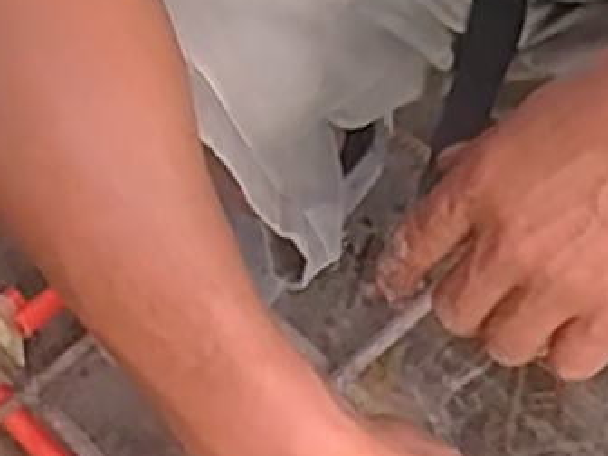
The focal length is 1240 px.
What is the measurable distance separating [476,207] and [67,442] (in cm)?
49.8

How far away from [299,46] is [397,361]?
0.477 m

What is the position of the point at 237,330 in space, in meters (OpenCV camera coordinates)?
(-0.023, 0.036, 0.434)

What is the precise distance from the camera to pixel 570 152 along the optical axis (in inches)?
17.29

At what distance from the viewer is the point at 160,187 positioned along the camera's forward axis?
1.400 ft

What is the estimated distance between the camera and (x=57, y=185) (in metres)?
0.430

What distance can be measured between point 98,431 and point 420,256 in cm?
52.4

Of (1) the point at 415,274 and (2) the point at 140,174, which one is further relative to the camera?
(1) the point at 415,274

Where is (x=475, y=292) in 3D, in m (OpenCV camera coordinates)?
(0.064, 0.024, 0.477)

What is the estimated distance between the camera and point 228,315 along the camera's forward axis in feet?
1.421

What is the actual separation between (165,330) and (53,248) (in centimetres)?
5.0

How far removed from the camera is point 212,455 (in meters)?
0.442

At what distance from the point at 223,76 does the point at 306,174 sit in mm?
134

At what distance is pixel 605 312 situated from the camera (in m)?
0.453

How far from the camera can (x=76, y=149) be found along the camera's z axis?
0.426 meters

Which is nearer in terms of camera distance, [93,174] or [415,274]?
[93,174]

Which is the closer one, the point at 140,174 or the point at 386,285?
the point at 140,174

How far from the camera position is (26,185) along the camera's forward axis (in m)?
0.431

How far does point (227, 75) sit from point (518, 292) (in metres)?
0.153

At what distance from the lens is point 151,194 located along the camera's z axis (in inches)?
16.82

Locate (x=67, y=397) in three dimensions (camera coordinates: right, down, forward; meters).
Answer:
(-0.186, 0.134, 0.967)
